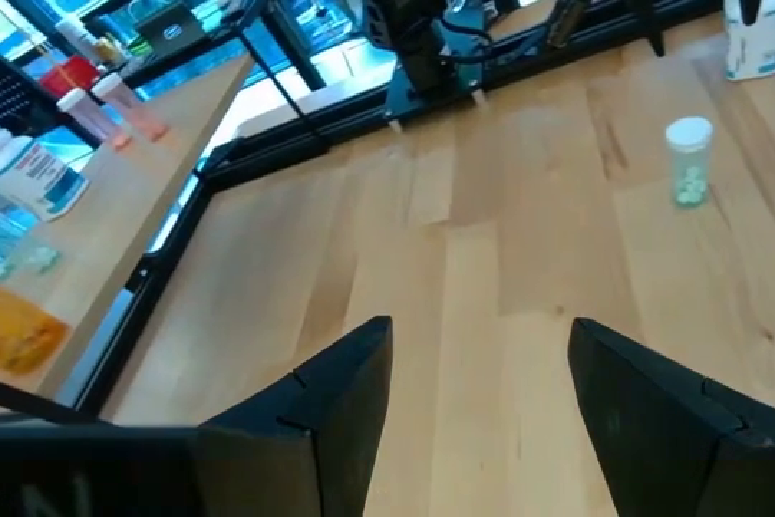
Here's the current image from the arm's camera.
estimated width of the pale green translucent bottle at x=689, y=131: 2.2 centimetres.
distance camera to the pale green translucent bottle at x=689, y=131: 29.5 centimetres.
the pink bottle at x=109, y=88 depth from viewpoint: 42.0 centimetres.
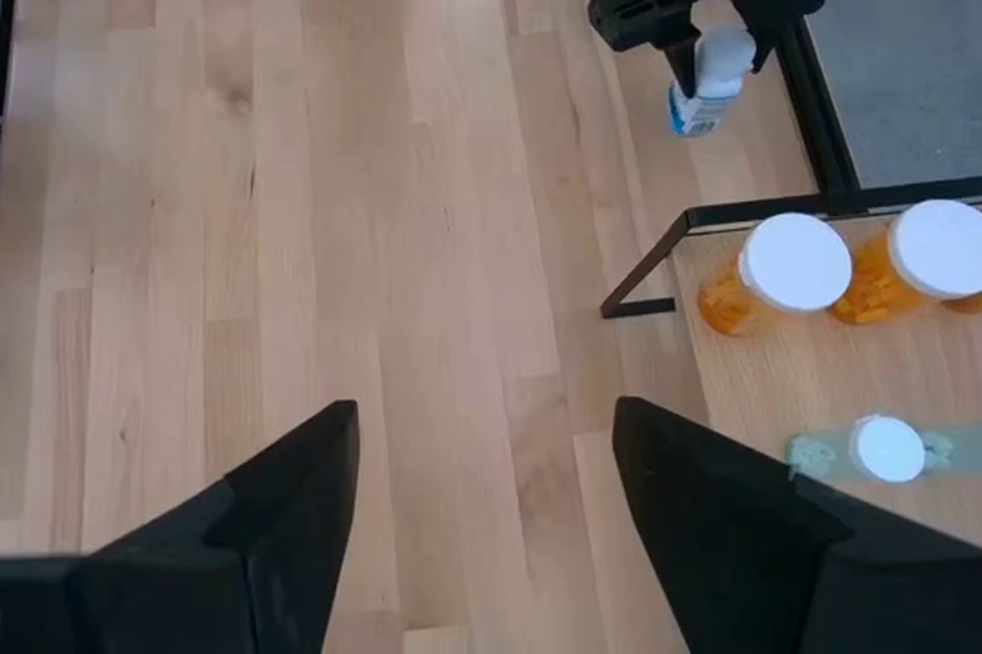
estimated width of the white cap at x=795, y=255: 4.6 centimetres.
distance camera to the white cap at x=795, y=255: 25.9 centimetres.
the white bottle at x=726, y=46 depth from viewpoint: 42.0 centimetres.
